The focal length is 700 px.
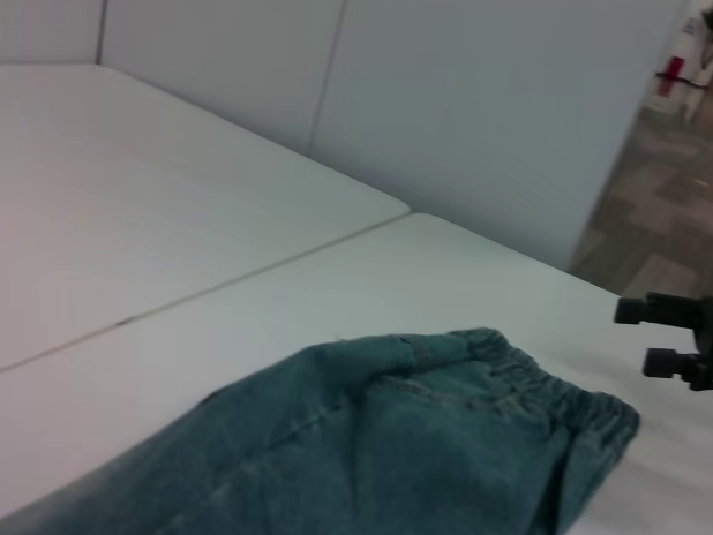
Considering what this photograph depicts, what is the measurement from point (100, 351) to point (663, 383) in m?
0.470

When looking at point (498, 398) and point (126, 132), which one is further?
point (126, 132)

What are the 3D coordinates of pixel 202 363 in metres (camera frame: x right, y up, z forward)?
(-0.106, -0.066, 0.483)

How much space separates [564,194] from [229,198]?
0.399 metres

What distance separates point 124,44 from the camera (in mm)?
1129

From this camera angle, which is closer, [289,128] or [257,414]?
[257,414]

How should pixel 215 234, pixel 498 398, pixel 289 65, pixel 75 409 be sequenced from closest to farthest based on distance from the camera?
pixel 75 409
pixel 498 398
pixel 215 234
pixel 289 65

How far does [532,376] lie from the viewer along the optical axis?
1.769 ft

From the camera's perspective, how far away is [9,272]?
1.732 ft

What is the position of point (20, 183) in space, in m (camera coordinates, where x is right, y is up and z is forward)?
(-0.318, 0.079, 0.671)

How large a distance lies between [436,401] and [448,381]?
35 mm

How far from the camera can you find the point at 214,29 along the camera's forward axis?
1.043 metres

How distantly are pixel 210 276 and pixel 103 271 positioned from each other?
0.085 m

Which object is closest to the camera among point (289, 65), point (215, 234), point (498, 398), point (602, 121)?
point (498, 398)

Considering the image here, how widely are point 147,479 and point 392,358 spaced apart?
0.190 meters

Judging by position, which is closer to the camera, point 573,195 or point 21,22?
point 573,195

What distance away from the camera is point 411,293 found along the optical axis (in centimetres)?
66.6

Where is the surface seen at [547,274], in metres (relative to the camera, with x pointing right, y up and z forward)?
(0.215, -0.009, 0.796)

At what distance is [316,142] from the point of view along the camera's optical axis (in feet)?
3.303

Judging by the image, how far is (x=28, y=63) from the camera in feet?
3.425

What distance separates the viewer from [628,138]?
0.808 m

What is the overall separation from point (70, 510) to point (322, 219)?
0.480 m

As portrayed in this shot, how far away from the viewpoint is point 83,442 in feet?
1.283
